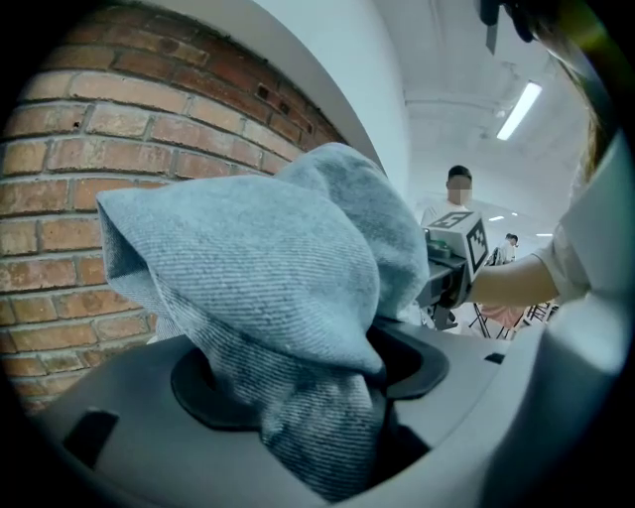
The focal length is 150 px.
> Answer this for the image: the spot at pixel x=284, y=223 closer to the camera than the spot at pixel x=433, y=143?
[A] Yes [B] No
A
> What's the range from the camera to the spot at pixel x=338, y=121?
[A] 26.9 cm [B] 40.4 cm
B
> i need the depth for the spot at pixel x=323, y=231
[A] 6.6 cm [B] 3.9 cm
A
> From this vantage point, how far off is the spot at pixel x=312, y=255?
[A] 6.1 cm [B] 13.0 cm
A
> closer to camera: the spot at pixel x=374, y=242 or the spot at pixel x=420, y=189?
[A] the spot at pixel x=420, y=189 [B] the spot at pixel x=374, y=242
B
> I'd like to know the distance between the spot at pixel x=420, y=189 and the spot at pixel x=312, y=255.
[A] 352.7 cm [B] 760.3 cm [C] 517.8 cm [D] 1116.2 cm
A
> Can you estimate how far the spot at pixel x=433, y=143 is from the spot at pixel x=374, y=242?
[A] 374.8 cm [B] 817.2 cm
A
